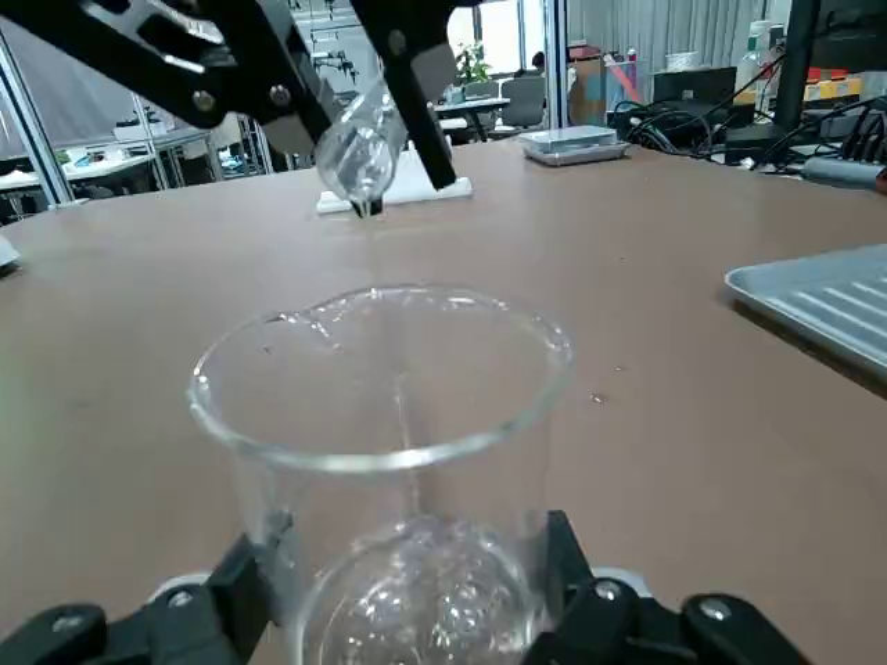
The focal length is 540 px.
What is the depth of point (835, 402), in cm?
23.9
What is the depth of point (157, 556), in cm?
20.2
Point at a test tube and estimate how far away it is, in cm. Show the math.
Location: (358, 151)
Edges: (331, 190), (398, 111)
Size in the image = √((398 - 331)² + (190 - 111)²) = 104 px
Physical size ≈ 3.9 cm
Depth = focal length · physical size / size in the image = 540 · 3.9 / 104 = 20.2 cm
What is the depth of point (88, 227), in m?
0.897
